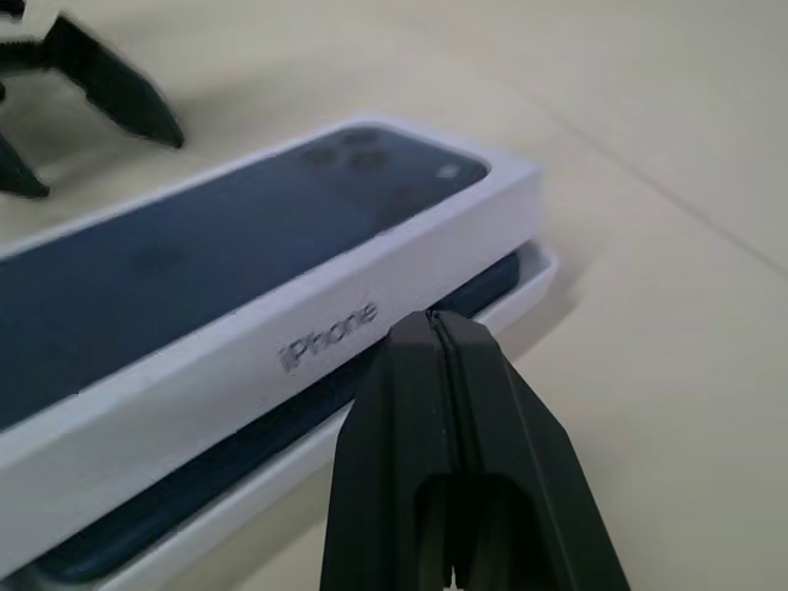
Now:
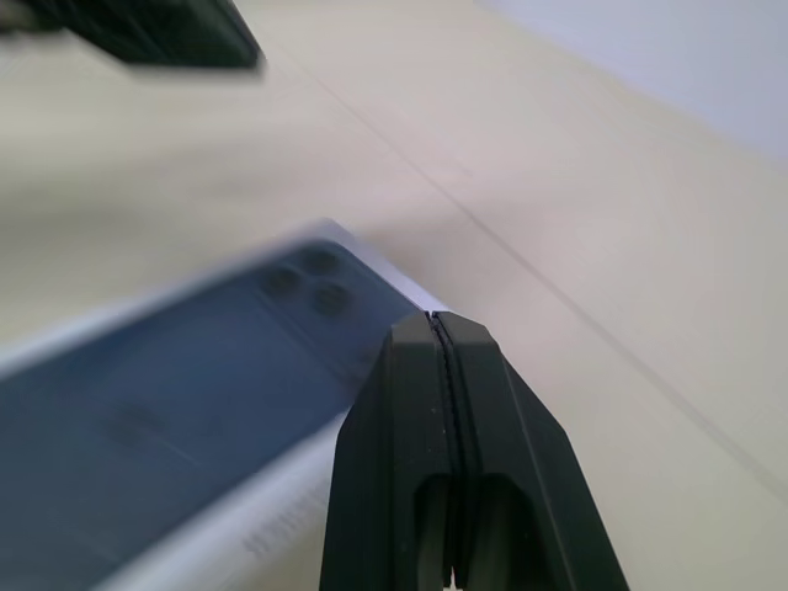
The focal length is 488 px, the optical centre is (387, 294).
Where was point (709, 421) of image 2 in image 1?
out of view
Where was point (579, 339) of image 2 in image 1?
[691, 218]
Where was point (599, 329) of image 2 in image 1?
[715, 207]
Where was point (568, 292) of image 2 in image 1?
[673, 170]
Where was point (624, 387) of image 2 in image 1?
[752, 267]
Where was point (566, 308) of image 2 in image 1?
[673, 186]
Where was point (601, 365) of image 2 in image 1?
[721, 244]
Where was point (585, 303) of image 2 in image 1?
[695, 180]
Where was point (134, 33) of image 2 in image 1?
out of view
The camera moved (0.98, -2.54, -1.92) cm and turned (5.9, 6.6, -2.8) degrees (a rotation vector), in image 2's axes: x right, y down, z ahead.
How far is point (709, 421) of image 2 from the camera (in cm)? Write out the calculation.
Same point in image 1: out of view, so can't triangulate
Depth: about 20.4 cm
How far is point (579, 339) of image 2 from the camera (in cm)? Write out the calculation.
Same point in image 1: (691, 218)
Lens distortion: small
Corrected for the turn = (691, 218) rotated by (-5.9, -6.6, 2.8) degrees = (618, 284)
Disparity in y = 284 - 339 = -55 px
Pixels from centre = 284 - 294 = -10 px
Depth = (focal length * move down - pixels from centre * move ahead) / disparity = (488 * (-2.54) - (-10) * (-1.92)) / (-55) = (-1239.52 - 19.2) / (-55) = -1258.72 / (-55) = 22.9 cm
